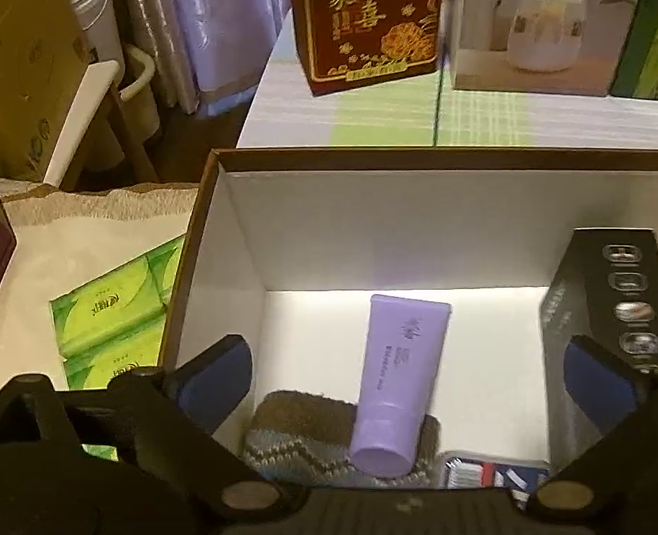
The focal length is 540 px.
**Question:** Quick one: the surface at (539, 152) nearer the lens than the surface at (440, 430)? Reply YES or NO.
**Answer:** YES

**Question:** Can you estimate how far the surface at (88, 315) is from the surface at (395, 111)? [centimeters] A rough figure will do. Use a full sentence.
**Answer:** The surface at (395, 111) and the surface at (88, 315) are 38 centimetres apart.

**Question:** Nearer to camera: the surface at (395, 111), or the surface at (88, 315)? Use a full sentence.
**Answer:** For the surface at (395, 111) versus the surface at (88, 315), closer to the camera is the surface at (395, 111).

**Question:** Please identify which of the surface at (592, 270) and the surface at (523, 285) is nearest the camera. Use a full sentence.
**Answer:** Between the surface at (592, 270) and the surface at (523, 285), the one more in the foreground is the surface at (592, 270).

**Question:** How far does the surface at (604, 19) sit from the surface at (523, 285)? [centimeters] A rough figure will do. Reply in plain English.
**Answer:** Straight-line distance, the surface at (523, 285) to the surface at (604, 19): 21 centimetres.

**Question:** The surface at (592, 270) to the surface at (539, 152), how far? [centimeters] A rough figure will do. Use a full sentence.
**Answer:** The Euclidean distance from the surface at (592, 270) to the surface at (539, 152) measures 6 centimetres.

**Question:** The surface at (604, 19): more than 70 centimetres from the lens or not? Reply YES or NO.
**Answer:** NO

